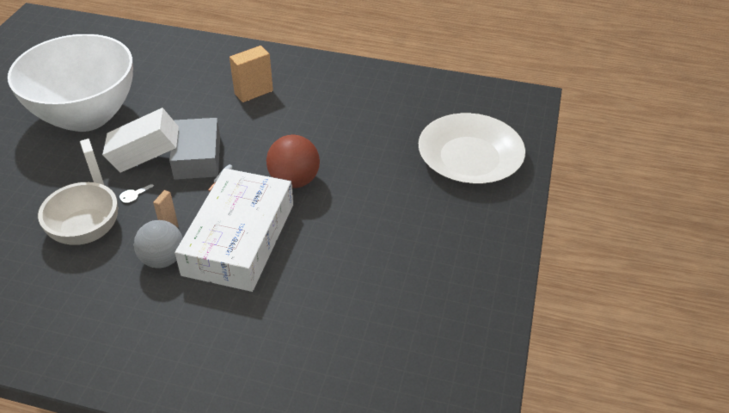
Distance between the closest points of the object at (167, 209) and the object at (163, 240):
0.5 cm
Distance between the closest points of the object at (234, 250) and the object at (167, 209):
3.6 cm
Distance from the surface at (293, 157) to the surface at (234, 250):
15.5 cm
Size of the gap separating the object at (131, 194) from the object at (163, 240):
8.7 cm
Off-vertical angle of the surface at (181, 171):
0°
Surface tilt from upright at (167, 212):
0°
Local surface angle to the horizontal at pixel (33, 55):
82°
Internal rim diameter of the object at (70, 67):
15.9 cm
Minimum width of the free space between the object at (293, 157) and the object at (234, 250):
0.9 cm
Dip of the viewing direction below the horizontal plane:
46°
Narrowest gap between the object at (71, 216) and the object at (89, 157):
1.0 cm
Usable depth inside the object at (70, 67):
8.2 cm
